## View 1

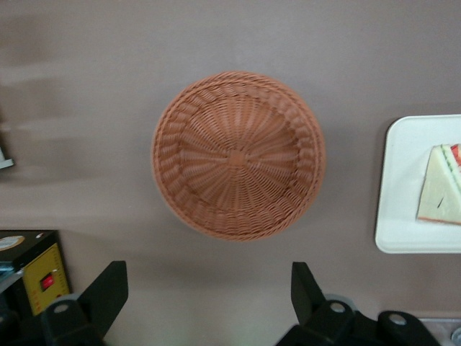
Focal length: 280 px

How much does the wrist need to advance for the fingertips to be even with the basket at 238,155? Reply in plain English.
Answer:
The basket at 238,155: 35.6 centimetres.
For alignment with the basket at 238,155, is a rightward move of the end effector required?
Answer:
yes
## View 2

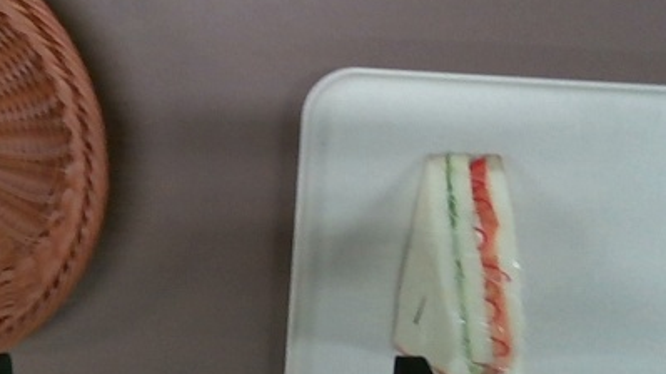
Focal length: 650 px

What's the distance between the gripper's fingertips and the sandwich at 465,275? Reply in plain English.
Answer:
Something like 25.0 centimetres.
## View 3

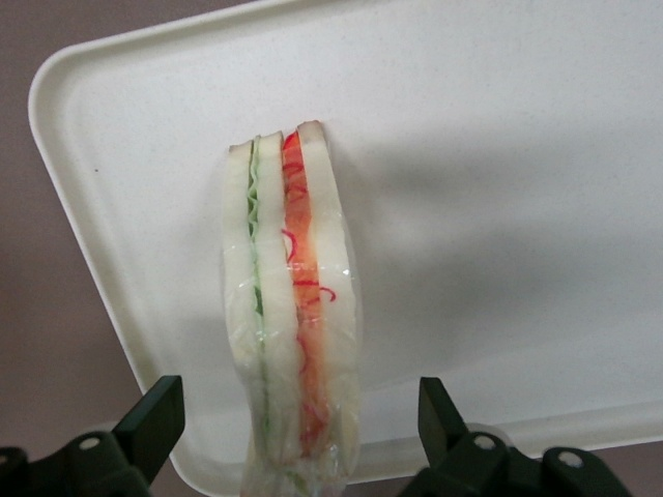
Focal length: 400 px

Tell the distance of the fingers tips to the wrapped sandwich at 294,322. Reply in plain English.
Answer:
Estimated at 3.9 centimetres.
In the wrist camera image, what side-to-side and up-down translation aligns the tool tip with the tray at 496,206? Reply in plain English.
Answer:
9.5 centimetres to the right and 6.9 centimetres up.
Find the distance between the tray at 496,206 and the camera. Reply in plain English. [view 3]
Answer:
Looks like 20.3 centimetres.
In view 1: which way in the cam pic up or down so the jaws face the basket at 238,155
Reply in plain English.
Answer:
Direction: up.
